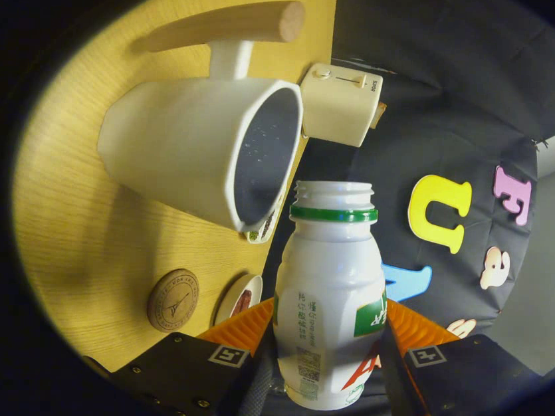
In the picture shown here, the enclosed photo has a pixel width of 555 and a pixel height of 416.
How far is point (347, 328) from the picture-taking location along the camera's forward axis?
0.076 metres

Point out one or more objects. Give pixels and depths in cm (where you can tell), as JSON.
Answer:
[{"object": "uncapped bottle", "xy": [328, 297], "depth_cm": 7.7}, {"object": "cup", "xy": [201, 151], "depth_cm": 6.2}, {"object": "desk", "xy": [81, 244]}]

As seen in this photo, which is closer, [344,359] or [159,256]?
[344,359]

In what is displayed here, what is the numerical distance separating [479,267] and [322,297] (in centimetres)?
95.7

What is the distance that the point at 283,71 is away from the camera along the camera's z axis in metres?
0.293

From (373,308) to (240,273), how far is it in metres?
0.407

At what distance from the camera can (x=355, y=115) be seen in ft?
1.317

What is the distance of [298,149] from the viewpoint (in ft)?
1.906

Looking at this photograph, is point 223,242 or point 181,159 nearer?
point 181,159

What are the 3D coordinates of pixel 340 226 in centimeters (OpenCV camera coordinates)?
(2.4, 0.9, 8.2)

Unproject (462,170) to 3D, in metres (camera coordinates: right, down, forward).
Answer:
(0.717, -0.184, 0.623)

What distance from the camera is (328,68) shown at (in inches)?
14.79

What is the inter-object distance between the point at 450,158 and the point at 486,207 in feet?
0.960

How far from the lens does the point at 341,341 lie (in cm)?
7.6

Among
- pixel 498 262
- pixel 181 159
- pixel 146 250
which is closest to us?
pixel 181 159

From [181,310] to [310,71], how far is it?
21.02 inches

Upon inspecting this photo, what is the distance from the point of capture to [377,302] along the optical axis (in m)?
0.081

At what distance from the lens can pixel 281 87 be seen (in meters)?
0.070
